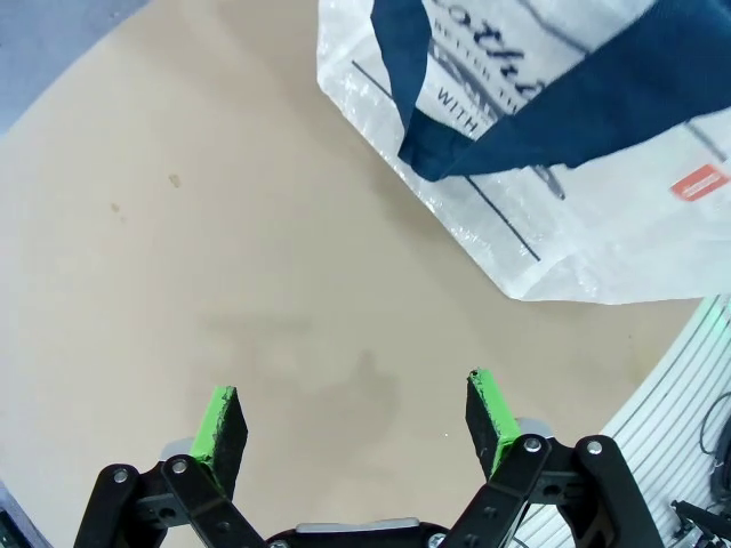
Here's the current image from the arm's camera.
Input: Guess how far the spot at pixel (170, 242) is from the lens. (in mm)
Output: 303 mm
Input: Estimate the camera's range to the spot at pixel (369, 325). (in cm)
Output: 31.3 cm
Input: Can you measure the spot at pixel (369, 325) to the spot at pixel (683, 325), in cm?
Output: 32.9 cm
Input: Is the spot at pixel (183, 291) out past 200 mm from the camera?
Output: yes
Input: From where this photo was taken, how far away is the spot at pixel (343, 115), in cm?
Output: 31.5 cm
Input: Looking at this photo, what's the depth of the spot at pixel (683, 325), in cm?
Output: 33.8 cm
